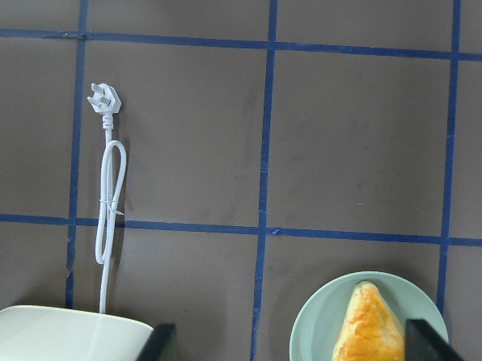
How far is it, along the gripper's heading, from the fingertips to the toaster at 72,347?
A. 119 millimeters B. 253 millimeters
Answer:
B. 253 millimeters
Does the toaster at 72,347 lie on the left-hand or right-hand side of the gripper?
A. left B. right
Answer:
A. left
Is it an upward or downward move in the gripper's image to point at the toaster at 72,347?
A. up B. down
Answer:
B. down
